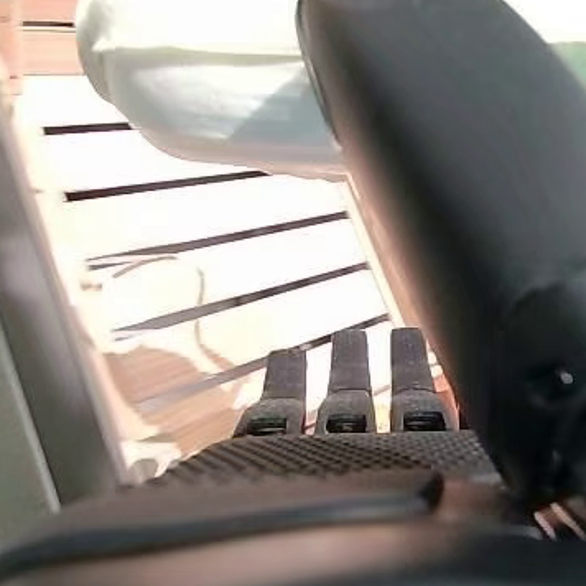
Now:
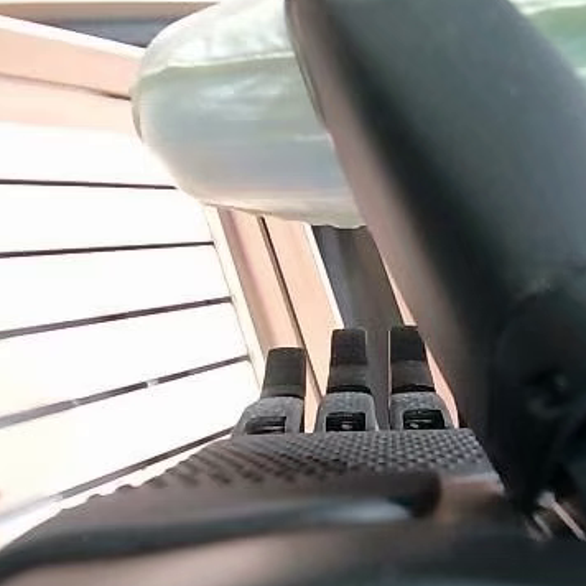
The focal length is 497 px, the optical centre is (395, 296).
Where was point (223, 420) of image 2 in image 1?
[352, 313]
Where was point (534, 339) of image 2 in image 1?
on the gripper
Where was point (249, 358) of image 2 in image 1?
[369, 260]
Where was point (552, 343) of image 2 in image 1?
on the gripper
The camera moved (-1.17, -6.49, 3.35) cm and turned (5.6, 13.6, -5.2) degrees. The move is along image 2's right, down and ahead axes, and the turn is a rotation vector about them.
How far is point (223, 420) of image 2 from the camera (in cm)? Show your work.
Same point in image 1: (352, 313)
Lens distortion: small
Corrected for the turn = (352, 313) rotated by (-5.6, -13.6, 5.2) degrees = (224, 354)
Shift in y = 354 − 420 = -66 px
Pixels from centre = 354 − 296 = 58 px
Depth = (focal length × move down − pixels from centre × move ahead) ÷ shift = (497 × (-6.49) − 58 × 3.35) ÷ (-66) = (-3225.53 − 194.3) ÷ (-66) = -3419.83 ÷ (-66) = 51.8 cm
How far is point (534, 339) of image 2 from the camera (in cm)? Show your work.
Same point in image 1: it moves with the camera, so can't triangulate
Depth ≈ 5.8 cm
